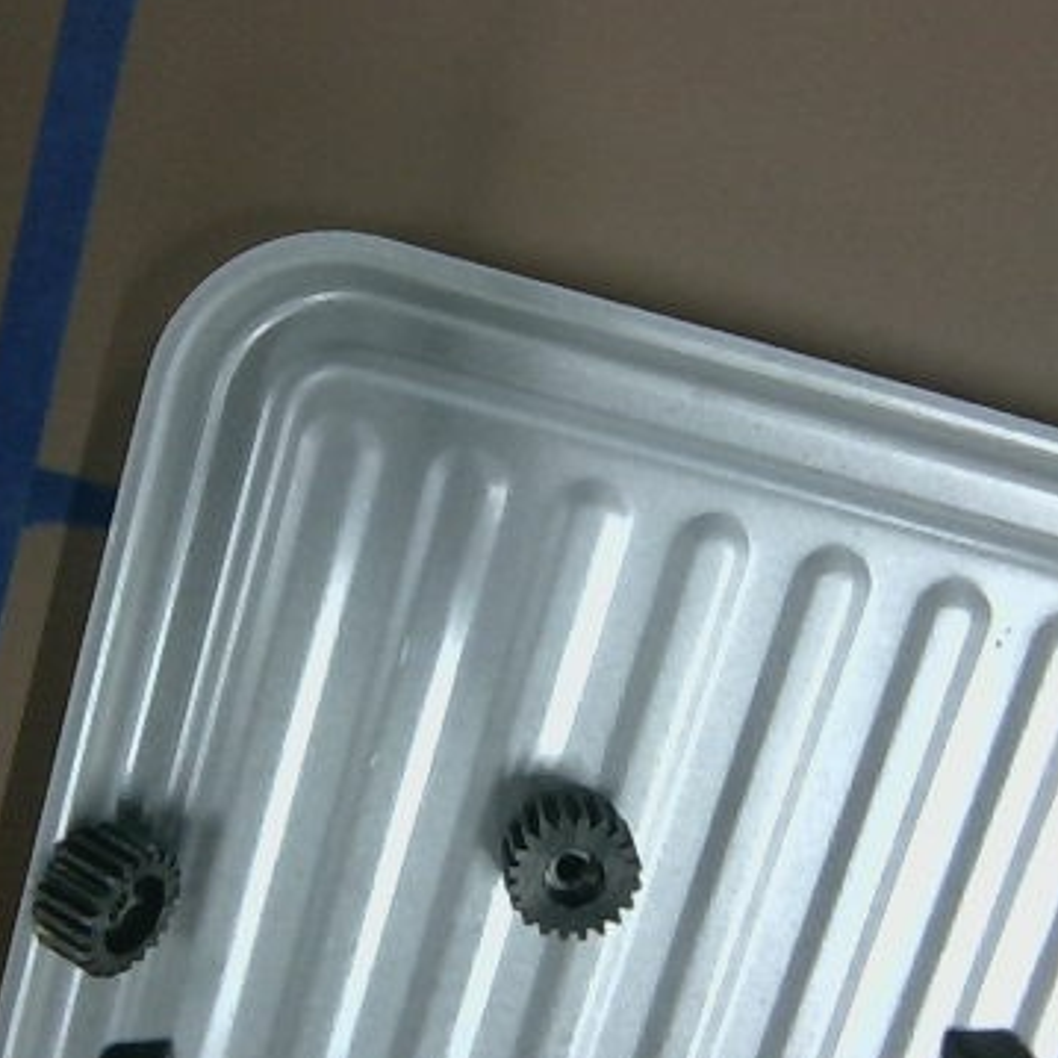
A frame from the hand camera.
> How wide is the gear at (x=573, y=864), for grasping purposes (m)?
0.020 metres
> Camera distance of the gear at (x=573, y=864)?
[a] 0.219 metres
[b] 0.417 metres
a
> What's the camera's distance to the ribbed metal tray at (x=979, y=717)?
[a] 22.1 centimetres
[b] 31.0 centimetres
a
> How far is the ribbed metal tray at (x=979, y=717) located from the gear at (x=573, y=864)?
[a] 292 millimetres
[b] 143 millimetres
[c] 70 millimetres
c
